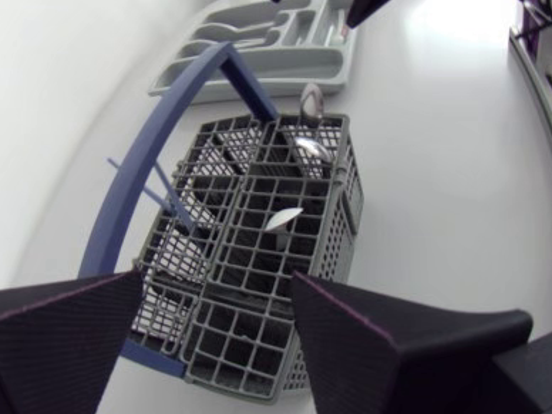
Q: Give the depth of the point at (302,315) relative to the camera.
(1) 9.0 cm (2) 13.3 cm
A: (1) 9.0 cm
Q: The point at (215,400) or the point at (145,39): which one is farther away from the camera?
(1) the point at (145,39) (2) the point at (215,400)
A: (1) the point at (145,39)
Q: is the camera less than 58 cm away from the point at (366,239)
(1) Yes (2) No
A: (1) Yes
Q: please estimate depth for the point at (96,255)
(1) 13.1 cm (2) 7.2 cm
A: (1) 13.1 cm
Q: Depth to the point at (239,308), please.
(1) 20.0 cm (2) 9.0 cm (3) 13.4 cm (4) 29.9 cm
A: (1) 20.0 cm
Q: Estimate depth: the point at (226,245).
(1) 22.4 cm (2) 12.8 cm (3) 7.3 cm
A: (1) 22.4 cm
